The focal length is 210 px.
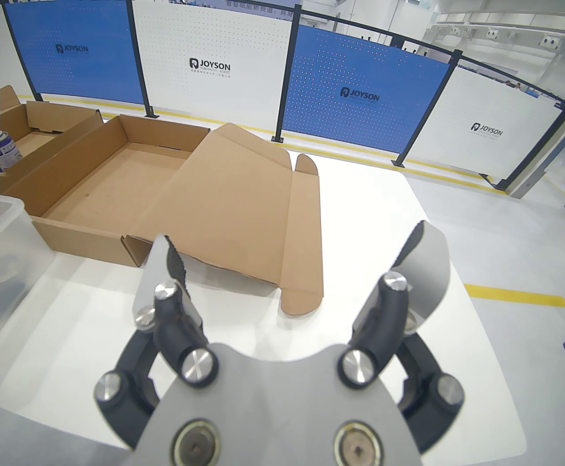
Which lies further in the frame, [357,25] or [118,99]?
[118,99]

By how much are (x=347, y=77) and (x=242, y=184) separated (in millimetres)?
2178

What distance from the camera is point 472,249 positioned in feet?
5.36

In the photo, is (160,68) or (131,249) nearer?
(131,249)

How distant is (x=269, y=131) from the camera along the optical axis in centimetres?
246.1

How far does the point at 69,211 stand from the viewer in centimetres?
33.0

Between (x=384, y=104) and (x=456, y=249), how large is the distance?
1524mm

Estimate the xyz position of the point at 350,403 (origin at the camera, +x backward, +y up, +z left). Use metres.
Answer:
(-0.051, -0.045, -0.017)

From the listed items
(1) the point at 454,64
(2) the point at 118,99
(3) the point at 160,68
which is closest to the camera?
(1) the point at 454,64

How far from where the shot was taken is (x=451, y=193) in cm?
219.7

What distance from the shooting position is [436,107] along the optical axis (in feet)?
6.71

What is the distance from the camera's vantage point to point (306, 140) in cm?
249.8

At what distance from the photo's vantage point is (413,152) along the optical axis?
2.41 meters

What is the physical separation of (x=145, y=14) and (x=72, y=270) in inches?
103.05

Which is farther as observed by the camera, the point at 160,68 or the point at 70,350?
the point at 160,68

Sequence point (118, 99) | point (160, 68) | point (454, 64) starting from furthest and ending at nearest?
1. point (118, 99)
2. point (160, 68)
3. point (454, 64)

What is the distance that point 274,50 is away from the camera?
74.14 inches

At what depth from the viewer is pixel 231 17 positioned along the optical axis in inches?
68.21

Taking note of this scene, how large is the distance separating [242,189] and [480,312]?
1676 millimetres

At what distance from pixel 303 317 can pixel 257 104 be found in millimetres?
2446

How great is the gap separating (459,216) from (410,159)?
37.91 inches

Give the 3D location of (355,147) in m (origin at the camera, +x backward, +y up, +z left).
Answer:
(-2.509, 0.924, -0.868)

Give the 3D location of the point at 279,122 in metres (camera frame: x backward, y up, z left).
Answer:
(-2.335, 1.132, 0.041)
